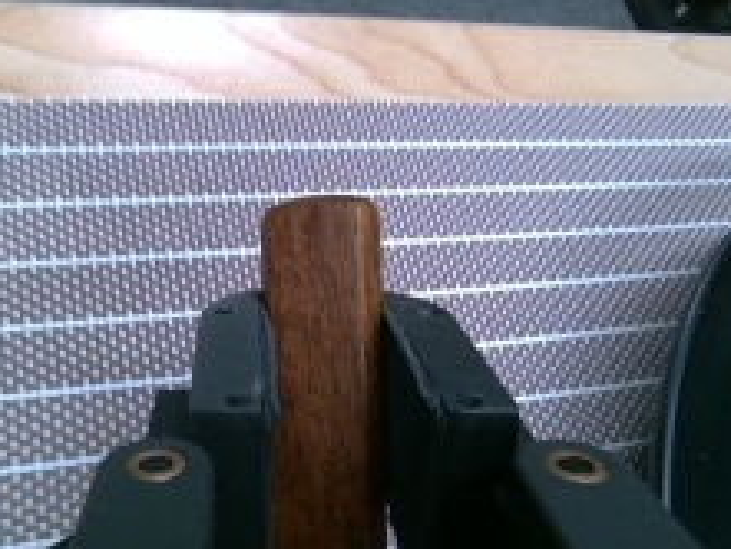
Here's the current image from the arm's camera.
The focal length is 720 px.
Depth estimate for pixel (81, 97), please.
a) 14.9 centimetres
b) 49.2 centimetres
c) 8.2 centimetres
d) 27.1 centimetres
a

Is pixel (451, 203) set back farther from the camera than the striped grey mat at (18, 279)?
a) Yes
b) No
a

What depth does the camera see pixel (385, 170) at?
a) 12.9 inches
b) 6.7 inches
b

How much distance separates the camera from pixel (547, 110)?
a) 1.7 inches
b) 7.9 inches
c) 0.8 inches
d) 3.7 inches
b

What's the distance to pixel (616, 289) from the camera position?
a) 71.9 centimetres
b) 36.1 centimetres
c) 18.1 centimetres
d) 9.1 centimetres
c

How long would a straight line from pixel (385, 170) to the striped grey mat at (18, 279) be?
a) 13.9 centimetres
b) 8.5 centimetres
b

